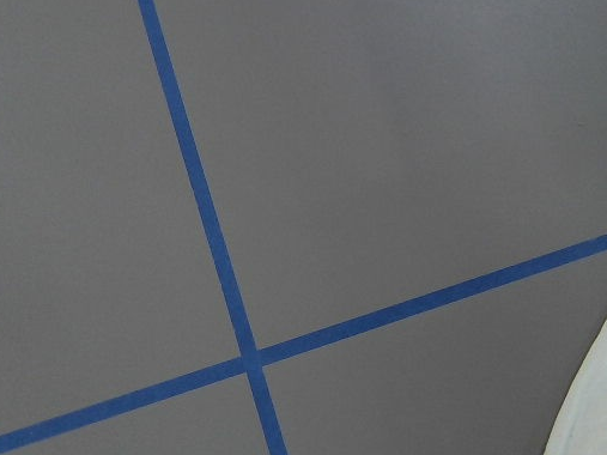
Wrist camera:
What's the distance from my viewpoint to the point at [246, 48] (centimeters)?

37.1 centimetres.

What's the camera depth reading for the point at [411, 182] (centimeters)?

36.2 centimetres.

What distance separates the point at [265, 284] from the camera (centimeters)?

35.0 centimetres.

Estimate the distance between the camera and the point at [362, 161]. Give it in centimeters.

36.3 centimetres.

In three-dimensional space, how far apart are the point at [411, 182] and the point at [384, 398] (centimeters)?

13.7 centimetres.

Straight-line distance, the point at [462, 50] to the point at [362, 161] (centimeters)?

10.6 centimetres.

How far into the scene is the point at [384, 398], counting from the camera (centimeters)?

34.3 centimetres.

